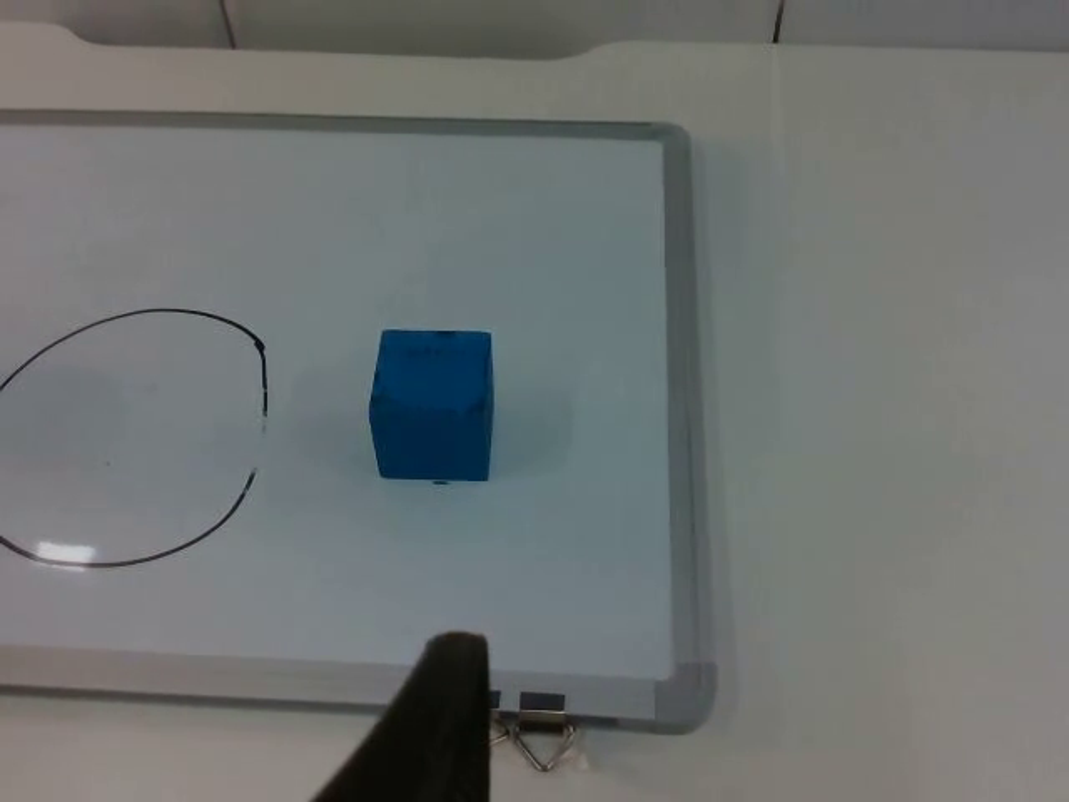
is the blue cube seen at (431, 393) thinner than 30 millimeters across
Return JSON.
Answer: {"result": false}
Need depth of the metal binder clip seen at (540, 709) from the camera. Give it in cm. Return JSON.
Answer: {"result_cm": 39.5}
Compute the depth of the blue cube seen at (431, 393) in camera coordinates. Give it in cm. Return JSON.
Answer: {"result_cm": 42.9}
